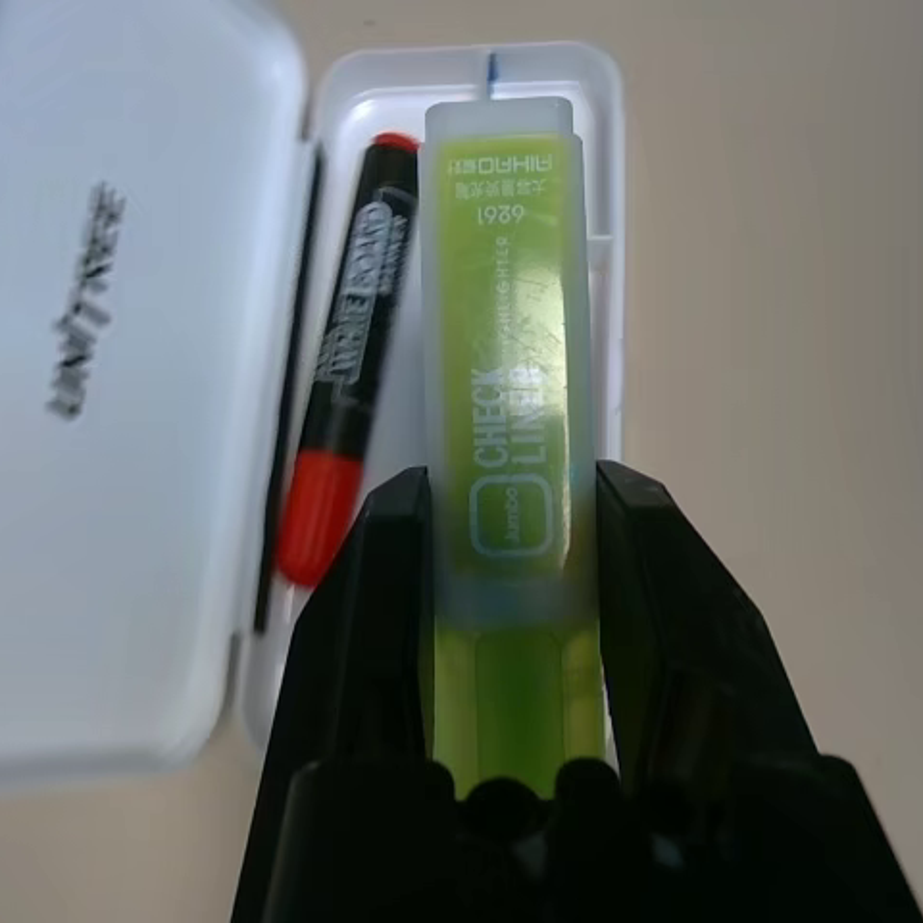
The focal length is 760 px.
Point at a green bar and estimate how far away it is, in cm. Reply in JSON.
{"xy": [498, 349], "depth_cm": 11.4}
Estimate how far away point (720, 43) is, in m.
0.22
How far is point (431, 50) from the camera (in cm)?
22.2
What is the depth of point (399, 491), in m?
0.11
